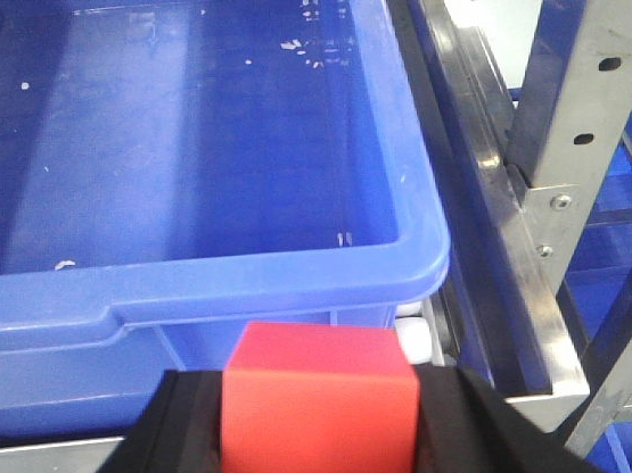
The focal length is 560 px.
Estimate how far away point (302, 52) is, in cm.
53.4
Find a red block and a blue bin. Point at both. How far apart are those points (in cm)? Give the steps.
Red block: at (321, 398), depth ≈ 9.3 cm
Blue bin: at (180, 171), depth ≈ 44.9 cm
Gap in the image plane ≈ 14.3 cm
Depth gap = 44.9 - 9.3 = 35.6 cm
Distance = √(gap in the image plane² + depth gap²) = √(14.3² + 35.6²) = 38.4 cm
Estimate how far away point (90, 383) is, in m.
0.267
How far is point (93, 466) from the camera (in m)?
0.338
